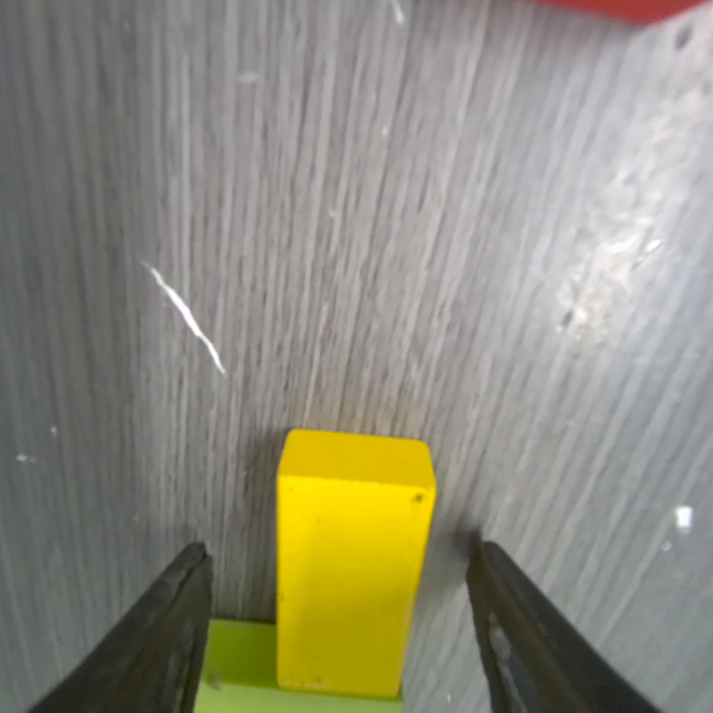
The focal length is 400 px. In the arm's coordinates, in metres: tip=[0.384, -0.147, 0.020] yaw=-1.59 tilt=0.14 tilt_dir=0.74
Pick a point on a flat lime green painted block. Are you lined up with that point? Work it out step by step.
Flat lime green painted block: at (241, 661)
Where the gripper would land: (335, 568)
Error right in the image: about -0.024 m
Error up in the image: about -0.025 m
Image right, in the arm's axes = (cos(yaw), sin(yaw)) = (cos(-1.59), sin(-1.59)) = (-0.019, -1.000)
Image up, in the arm's axes = (-sin(yaw), cos(yaw)) = (1.000, -0.019)
Move = error right * image right + error up * image up = -0.024 * (-0.019, -1.000) + (-0.025) * (1.000, -0.019) = (-0.025, 0.024) m
Target = tip + move = (0.384, -0.147) + (-0.025, 0.024) = (0.359, -0.123) m
Distance to move = sqrt((-0.025)^2 + 0.024^2) = 0.035 m
Lined up (within 0.02 m)? 0.035 >= 0.02, so no
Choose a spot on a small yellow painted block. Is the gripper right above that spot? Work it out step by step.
Small yellow painted block: at (353, 573)
Where the gripper would land: (335, 568)
Error right in the image: about 0.005 m
Error up in the image: about 0.011 m
Image right, in the arm's axes = (cos(yaw), sin(yaw)) = (cos(-1.59), sin(-1.59)) = (-0.019, -1.000)
Image up, in the arm's axes = (-sin(yaw), cos(yaw)) = (1.000, -0.019)
Move = error right * image right + error up * image up = 0.005 * (-0.019, -1.000) + 0.011 * (1.000, -0.019) = (0.011, -0.005) m
Target = tip + move = (0.384, -0.147) + (0.011, -0.005) = (0.395, -0.152) m
Distance to move = sqrt(0.011^2 + (-0.005)^2) = 0.012 m
Lined up (within 0.02 m)? 0.012 < 0.02, so yes
